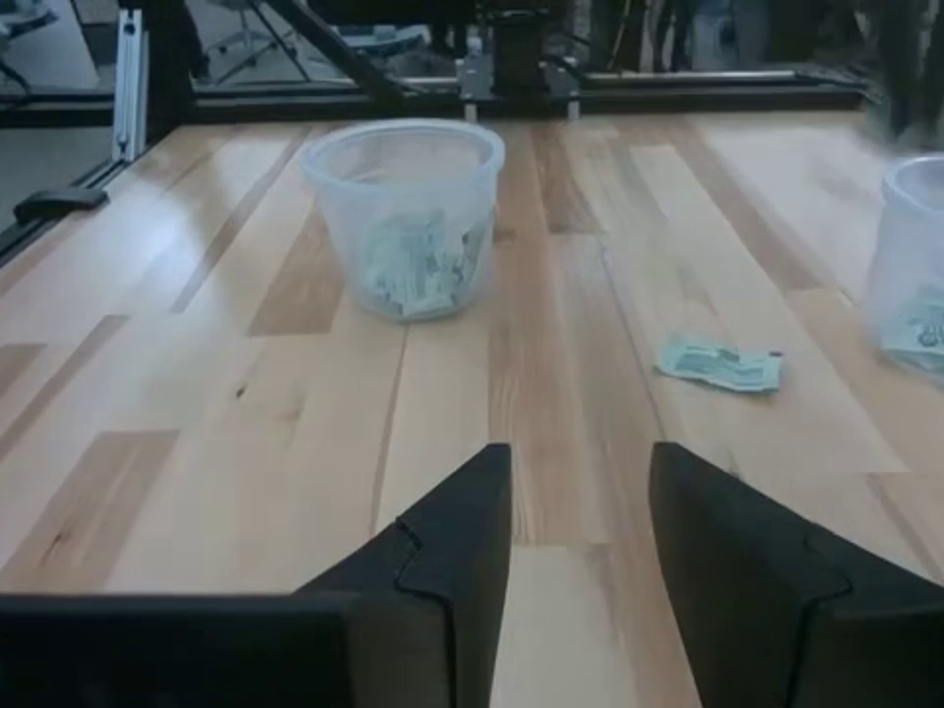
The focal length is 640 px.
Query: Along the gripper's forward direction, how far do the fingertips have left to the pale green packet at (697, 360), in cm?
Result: 20.9
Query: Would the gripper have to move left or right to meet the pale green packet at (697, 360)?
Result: right
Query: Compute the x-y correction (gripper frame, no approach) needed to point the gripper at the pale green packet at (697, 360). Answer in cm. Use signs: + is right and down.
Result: (7.8, 6.1)
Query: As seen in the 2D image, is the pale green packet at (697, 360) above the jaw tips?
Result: yes
